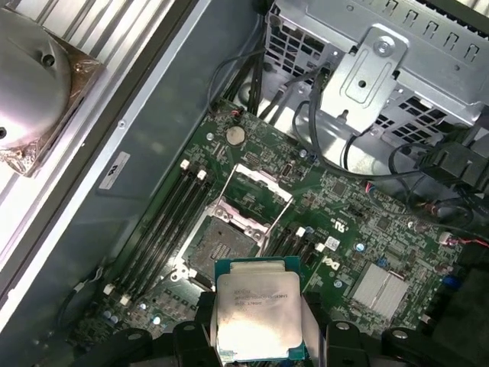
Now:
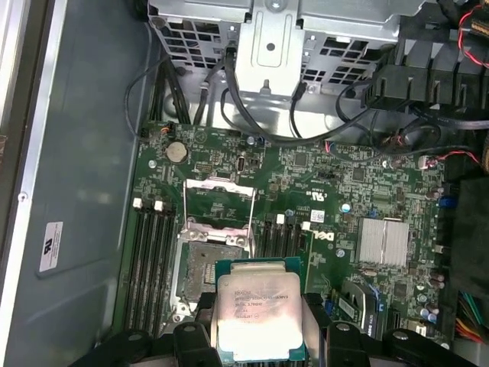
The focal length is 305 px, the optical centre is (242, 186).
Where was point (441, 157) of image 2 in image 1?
[462, 241]
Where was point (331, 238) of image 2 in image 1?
[335, 268]
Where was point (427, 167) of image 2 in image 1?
[446, 243]
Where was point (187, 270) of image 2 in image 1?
[201, 240]
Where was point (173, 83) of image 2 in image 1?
[257, 75]
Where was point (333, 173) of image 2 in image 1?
[362, 212]
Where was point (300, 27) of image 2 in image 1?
[394, 78]
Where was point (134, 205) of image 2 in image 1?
[181, 165]
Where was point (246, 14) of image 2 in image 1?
[353, 46]
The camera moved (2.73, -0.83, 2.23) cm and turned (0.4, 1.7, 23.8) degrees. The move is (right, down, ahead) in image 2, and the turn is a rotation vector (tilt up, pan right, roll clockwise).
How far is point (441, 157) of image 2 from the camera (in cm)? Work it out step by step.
Same point in image 1: (462, 241)
Lens distortion: small
Corrected for the turn = (462, 241) rotated by (-0.4, -1.7, -23.8) degrees = (453, 152)
Parallax in x = 453 - 441 = 12 px
Pixels from centre = 453 - 242 = 211 px
Depth = (focal length × move right - pixels from centre × move ahead) / parallax = (305 × 2.73 - 211 × 2.23) / 12 = (832.65 - 470.53) / 12 = 362.12 / 12 = 30.2 cm
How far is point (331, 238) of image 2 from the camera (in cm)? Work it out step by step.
Same point in image 1: (335, 268)
Lens distortion: small
Corrected for the turn = (335, 268) rotated by (-0.4, -1.7, -23.8) degrees = (351, 227)
Parallax in x = 351 - 331 = 20 px
Pixels from centre = 351 - 242 = 109 px
Depth = (focal length × move right - pixels from centre × move ahead) / parallax = (305 × 2.73 - 109 × 2.23) / 20 = (832.65 - 243.07) / 20 = 589.58 / 20 = 29.5 cm
